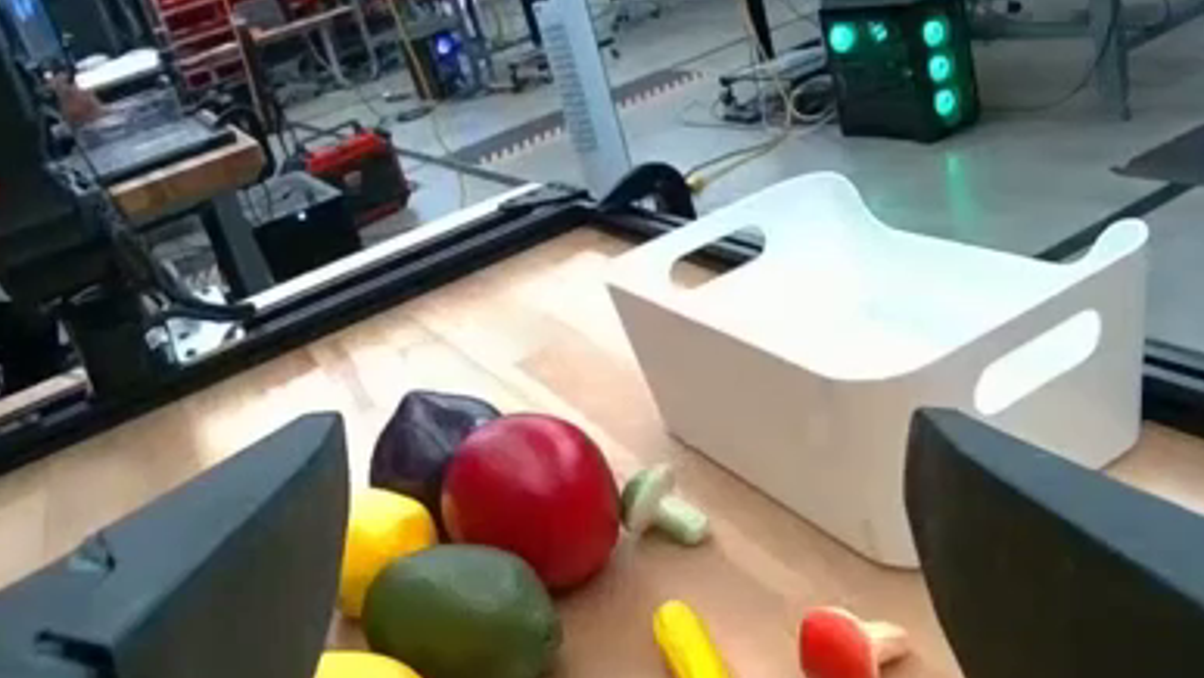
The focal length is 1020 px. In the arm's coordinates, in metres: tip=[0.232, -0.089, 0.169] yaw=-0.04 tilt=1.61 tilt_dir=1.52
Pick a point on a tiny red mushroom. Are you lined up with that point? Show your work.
Tiny red mushroom: at (850, 645)
Spot straight below the gripper: below the picture
Offset right in the picture ~ 0.040 m
Offset up in the picture ~ 0.151 m
Picture right, in the arm's axes = (cos(yaw), sin(yaw)) = (cos(-0.04), sin(-0.04)) = (0.999, -0.040)
Picture up, in the arm's axes = (-sin(yaw), cos(yaw)) = (0.040, 0.999)
Move = offset right * picture right + offset up * picture up = 0.040 * (0.999, -0.040) + 0.151 * (0.040, 0.999) = (0.046, 0.149) m
Target = tip + move = (0.232, -0.089) + (0.046, 0.149) = (0.278, 0.060) m
Length of the move = sqrt(0.046**2 + 0.149**2) = 0.156 m
Lined up (within 0.02 m)? 0.156 >= 0.02, so no
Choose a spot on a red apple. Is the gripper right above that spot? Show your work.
Red apple: at (530, 489)
Spot straight below the gripper: below the picture
Offset right in the picture ~ -0.049 m
Offset up in the picture ~ 0.234 m
Picture right, in the arm's axes = (cos(yaw), sin(yaw)) = (cos(-0.04), sin(-0.04)) = (0.999, -0.040)
Picture up, in the arm's axes = (-sin(yaw), cos(yaw)) = (0.040, 0.999)
Move = offset right * picture right + offset up * picture up = -0.049 * (0.999, -0.040) + 0.234 * (0.040, 0.999) = (-0.040, 0.236) m
Target = tip + move = (0.232, -0.089) + (-0.040, 0.236) = (0.192, 0.147) m
Length of the move = sqrt((-0.040)**2 + 0.236**2) = 0.239 m
Lined up (within 0.02 m)? 0.239 >= 0.02, so no
